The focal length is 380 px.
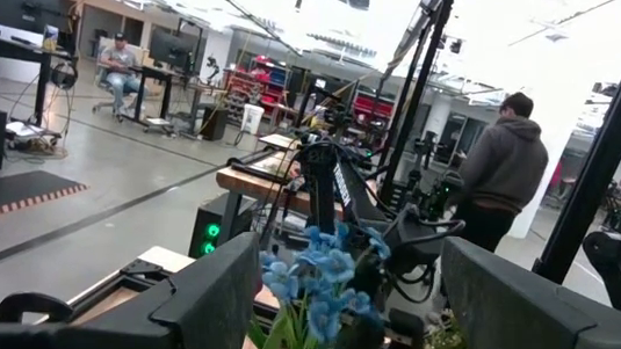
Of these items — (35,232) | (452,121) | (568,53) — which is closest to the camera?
(35,232)

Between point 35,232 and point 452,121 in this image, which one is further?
point 452,121

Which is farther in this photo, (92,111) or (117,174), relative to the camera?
(92,111)

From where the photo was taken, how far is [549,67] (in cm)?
427.0

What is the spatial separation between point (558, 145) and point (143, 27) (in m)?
5.682

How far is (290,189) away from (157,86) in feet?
15.515

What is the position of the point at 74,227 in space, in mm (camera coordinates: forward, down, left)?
(2548, 362, 1587)

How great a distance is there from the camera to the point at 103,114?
223.48 inches

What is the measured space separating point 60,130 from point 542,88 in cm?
549.3

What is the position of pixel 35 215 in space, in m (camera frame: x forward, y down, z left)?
(2.576, 0.278, 1.870)

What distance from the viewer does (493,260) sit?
86 millimetres

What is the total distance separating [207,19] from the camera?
17.910 ft

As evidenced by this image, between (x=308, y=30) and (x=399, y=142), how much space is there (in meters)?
3.927

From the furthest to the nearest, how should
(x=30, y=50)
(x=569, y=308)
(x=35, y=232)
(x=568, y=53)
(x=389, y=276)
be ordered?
(x=568, y=53) → (x=30, y=50) → (x=35, y=232) → (x=389, y=276) → (x=569, y=308)

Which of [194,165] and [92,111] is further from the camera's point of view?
[92,111]

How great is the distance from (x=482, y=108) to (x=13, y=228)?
4.937m

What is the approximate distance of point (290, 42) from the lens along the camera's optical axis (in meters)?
5.276

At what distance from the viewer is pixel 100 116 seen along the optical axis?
549.0 cm

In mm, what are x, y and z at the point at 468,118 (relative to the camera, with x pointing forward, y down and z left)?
(4891, -728, -2073)

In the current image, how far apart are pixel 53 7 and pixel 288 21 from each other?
2704 millimetres

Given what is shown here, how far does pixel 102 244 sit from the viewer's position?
2.454 m

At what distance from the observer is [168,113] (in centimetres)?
579.9

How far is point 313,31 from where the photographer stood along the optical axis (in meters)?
5.168
